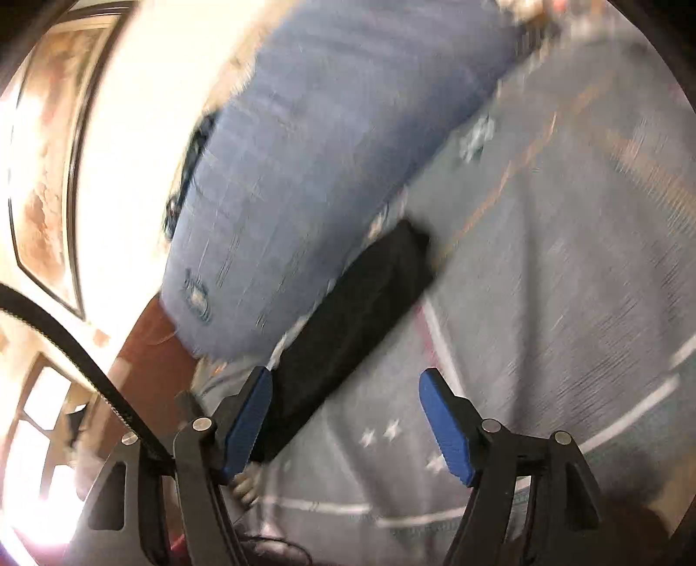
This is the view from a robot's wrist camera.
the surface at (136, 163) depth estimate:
67.7cm
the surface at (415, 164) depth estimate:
42.0cm
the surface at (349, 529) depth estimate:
19.3cm
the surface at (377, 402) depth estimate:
23.1cm
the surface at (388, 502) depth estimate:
17.2cm
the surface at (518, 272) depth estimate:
15.0cm
